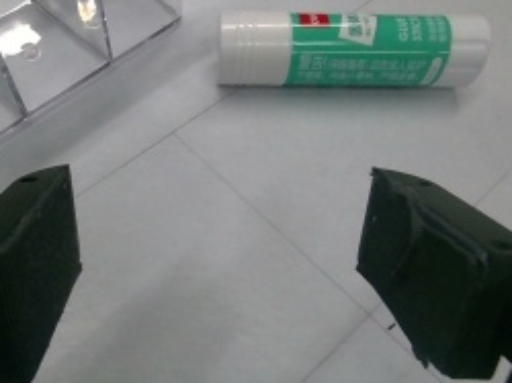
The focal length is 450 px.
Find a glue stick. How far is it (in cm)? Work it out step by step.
Pixel: (285, 50)
Edges: (219, 47), (488, 50)
Apparent span = √((488 − 219)² + (50 − 47)²) = 269 px
Actual span ≈ 9.5 cm
Distance = focal length × actual span ÷ apparent span = 450 × 9.5 ÷ 269 = 15.9 cm
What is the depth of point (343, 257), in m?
0.142
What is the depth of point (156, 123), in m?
0.167
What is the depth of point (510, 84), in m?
0.175
